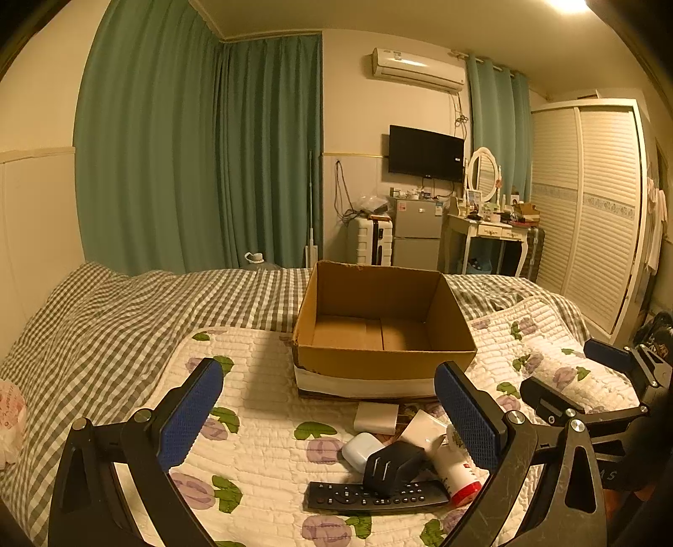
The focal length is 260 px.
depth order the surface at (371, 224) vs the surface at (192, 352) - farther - The surface at (371, 224)
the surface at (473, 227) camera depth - 1.78 m
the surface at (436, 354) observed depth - 0.26 m
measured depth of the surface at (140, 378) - 0.26 m
